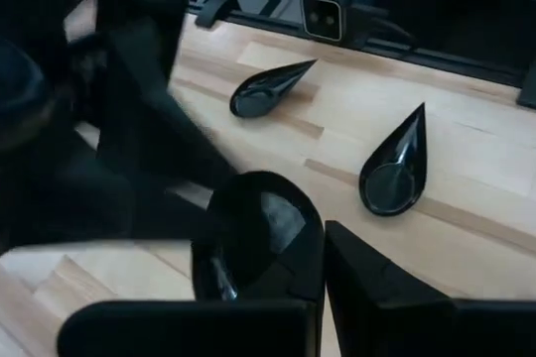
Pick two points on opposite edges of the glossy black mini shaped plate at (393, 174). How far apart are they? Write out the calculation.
Real size ≈ 4.5 cm
Edge pixels: (368, 159), (426, 159)
Apparent size = 426 - 368 = 58 px
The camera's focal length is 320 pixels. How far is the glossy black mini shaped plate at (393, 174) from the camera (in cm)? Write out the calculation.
Depth = focal length · real size / apparent size = 320 · 4.5 / 58 = 24.8 cm
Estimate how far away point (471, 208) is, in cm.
24.7
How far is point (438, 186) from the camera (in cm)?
26.0
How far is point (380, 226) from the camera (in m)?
0.257
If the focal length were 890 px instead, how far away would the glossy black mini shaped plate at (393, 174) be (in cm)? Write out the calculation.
Depth = focal length · real size / apparent size = 890 · 4.5 / 58 = 69.1 cm
